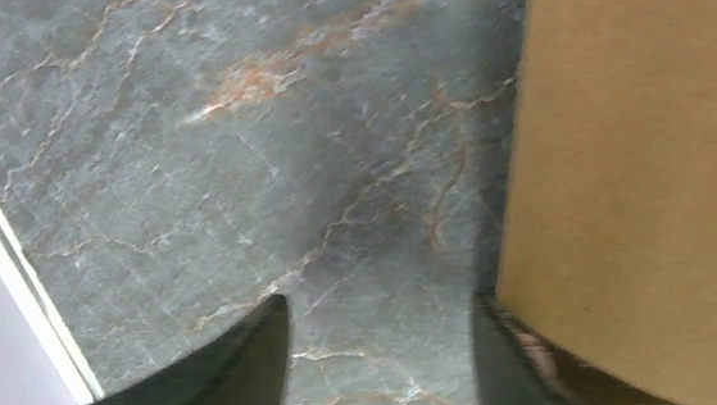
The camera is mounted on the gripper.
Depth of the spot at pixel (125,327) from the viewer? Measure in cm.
roughly 19.3 cm
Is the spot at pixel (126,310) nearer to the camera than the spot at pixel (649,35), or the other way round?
the spot at pixel (649,35)
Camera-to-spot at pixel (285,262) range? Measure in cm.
roughly 16.2 cm
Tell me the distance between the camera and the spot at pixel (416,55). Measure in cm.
roughly 12.8 cm
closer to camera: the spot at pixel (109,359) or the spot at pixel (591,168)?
the spot at pixel (591,168)
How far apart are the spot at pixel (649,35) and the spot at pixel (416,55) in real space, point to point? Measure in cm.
roughly 4.8 cm
